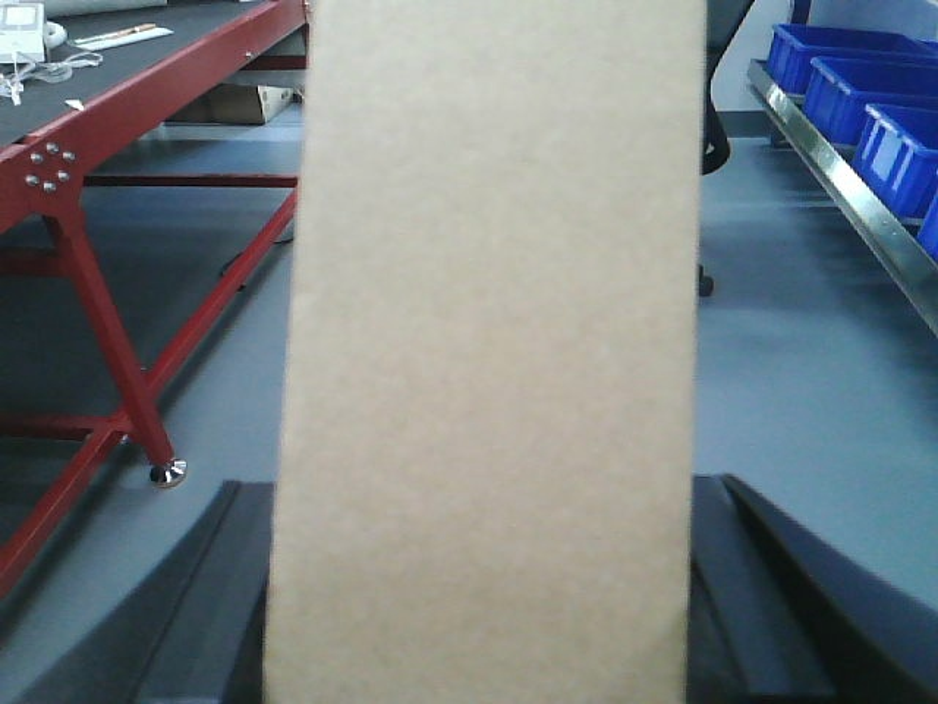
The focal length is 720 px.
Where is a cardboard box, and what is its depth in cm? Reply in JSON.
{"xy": [493, 338], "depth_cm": 8.2}
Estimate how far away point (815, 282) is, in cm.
193.6
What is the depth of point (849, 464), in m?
1.368
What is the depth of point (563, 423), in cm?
8.1
